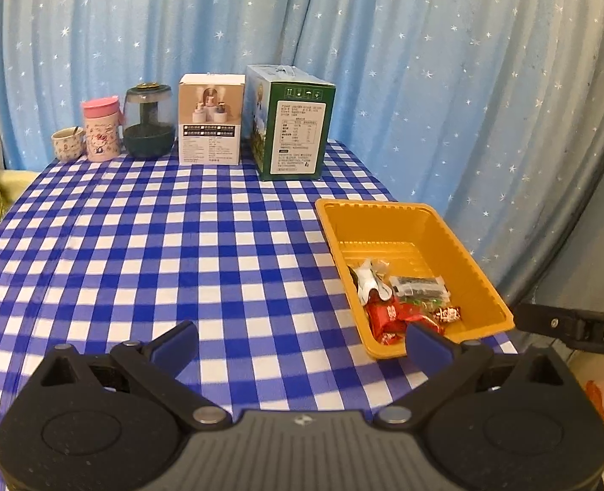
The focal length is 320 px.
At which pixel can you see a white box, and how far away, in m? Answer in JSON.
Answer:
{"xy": [210, 119], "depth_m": 0.592}

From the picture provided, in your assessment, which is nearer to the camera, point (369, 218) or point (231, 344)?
point (231, 344)

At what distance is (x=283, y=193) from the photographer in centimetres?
58.9

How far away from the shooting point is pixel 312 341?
0.353 metres

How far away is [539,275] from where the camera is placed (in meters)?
1.085

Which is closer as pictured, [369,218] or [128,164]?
[369,218]

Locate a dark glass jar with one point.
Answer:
[147,119]

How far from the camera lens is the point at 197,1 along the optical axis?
65.1 cm

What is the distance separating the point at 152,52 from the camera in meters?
0.731

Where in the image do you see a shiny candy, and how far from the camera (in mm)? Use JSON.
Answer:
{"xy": [446, 316], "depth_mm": 383}

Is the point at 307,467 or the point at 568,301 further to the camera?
the point at 568,301

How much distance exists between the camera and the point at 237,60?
0.696 metres

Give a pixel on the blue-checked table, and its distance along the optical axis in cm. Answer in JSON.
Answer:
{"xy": [162, 249], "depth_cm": 43.1}

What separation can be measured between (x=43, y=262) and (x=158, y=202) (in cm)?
23.0

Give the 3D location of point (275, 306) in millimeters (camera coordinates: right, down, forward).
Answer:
(-33, 76, 387)

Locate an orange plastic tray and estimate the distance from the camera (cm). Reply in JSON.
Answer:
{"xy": [476, 272], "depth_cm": 39.3}

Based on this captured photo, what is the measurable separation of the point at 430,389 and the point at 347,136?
94.9 centimetres

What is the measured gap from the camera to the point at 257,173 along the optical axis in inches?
25.28

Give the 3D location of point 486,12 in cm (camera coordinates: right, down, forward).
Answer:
(55.3, -69.9, 63.3)

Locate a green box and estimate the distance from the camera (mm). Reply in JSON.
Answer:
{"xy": [294, 122], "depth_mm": 558}

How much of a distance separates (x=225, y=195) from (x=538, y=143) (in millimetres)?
1013

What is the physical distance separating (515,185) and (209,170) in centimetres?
99.5

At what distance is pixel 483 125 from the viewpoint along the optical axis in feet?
2.879
